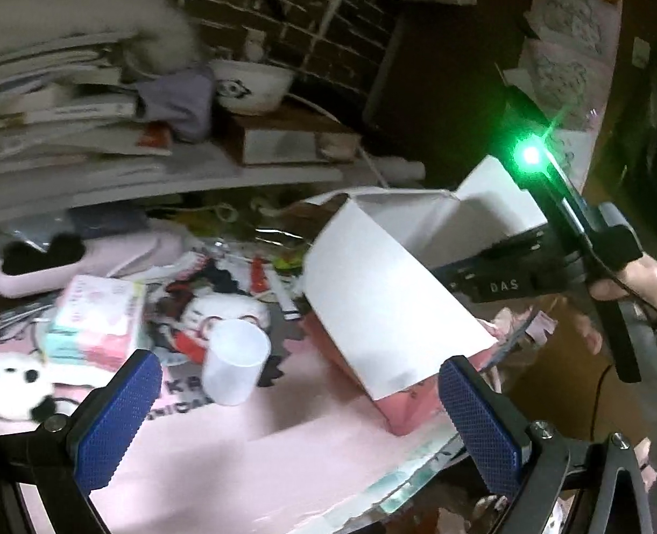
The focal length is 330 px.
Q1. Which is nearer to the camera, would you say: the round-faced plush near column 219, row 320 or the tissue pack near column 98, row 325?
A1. The tissue pack.

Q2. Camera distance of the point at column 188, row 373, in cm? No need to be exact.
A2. 23 centimetres.

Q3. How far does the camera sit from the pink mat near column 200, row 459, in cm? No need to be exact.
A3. 18 centimetres.

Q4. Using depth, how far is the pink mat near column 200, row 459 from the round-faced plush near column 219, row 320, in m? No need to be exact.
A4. 0.10 metres.

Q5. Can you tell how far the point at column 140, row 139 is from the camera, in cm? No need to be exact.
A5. 28 centimetres.

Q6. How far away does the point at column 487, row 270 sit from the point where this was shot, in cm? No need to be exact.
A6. 21 centimetres.

